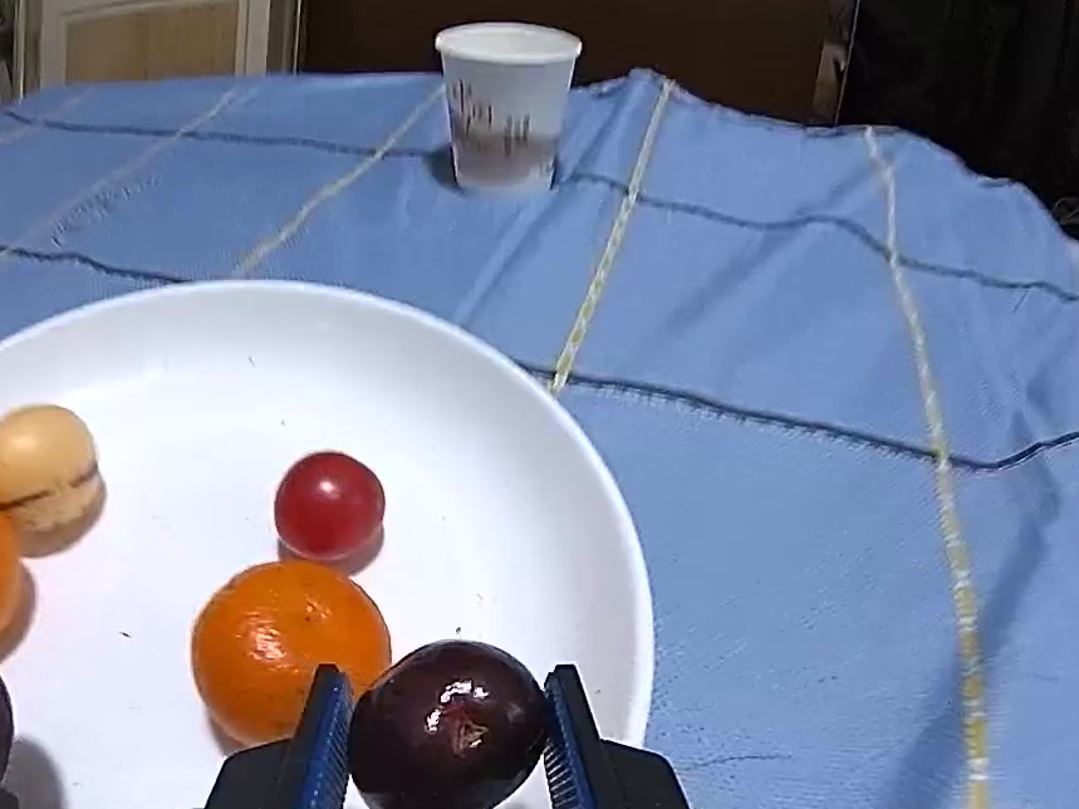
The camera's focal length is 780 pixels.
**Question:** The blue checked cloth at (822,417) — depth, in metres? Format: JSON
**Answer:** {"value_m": 0.276}

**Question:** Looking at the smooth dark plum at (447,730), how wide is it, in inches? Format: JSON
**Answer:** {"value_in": 1.3}

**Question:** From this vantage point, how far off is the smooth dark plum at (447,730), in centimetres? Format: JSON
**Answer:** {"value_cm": 10.6}

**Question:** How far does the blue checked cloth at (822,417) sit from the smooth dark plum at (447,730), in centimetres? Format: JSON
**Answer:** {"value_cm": 23.2}

